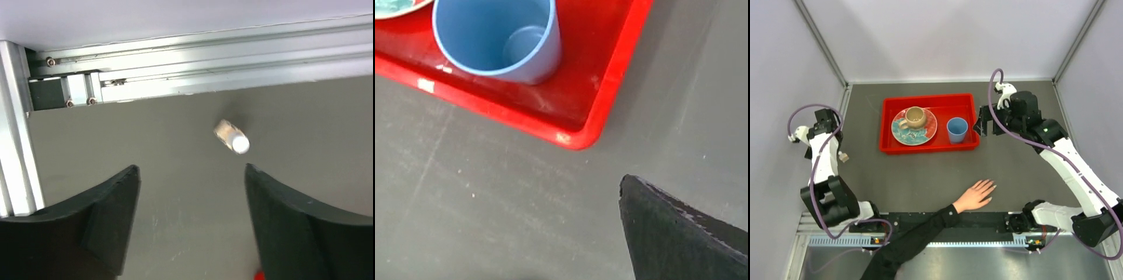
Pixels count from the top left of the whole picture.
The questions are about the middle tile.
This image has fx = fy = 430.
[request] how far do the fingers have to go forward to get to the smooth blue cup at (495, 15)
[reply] 0.230 metres.
